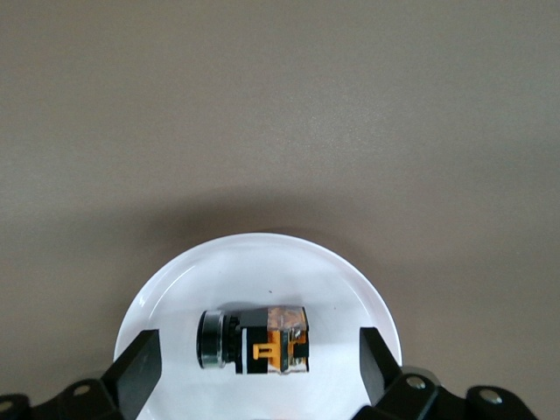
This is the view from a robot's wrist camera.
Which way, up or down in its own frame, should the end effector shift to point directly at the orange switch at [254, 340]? down
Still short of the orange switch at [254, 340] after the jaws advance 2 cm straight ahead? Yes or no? yes
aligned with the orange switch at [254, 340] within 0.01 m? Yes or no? no
